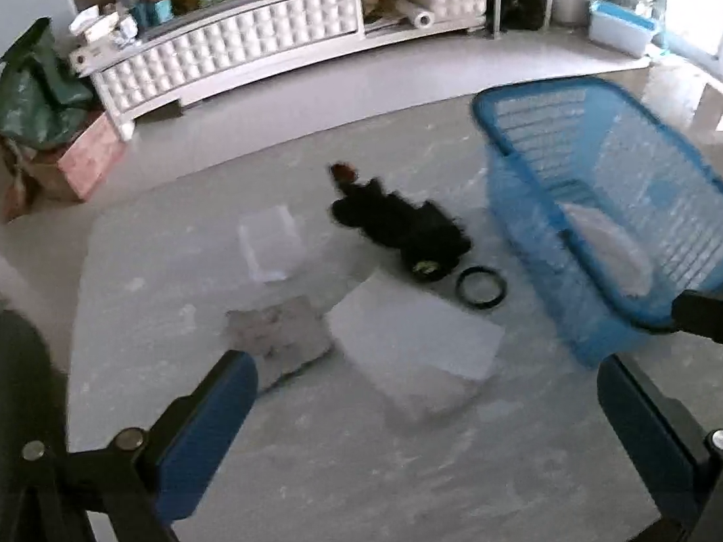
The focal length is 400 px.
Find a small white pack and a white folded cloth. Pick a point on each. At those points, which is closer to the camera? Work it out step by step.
Small white pack: at (271, 242), depth ≈ 38.8 cm
White folded cloth: at (419, 340), depth ≈ 29.3 cm
Comparison: 29.3 < 38.8
Closer to the camera: white folded cloth
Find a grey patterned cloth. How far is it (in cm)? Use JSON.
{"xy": [280, 337], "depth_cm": 32.9}
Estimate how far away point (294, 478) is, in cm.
25.7
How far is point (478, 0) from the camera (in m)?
1.54
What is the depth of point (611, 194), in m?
0.41
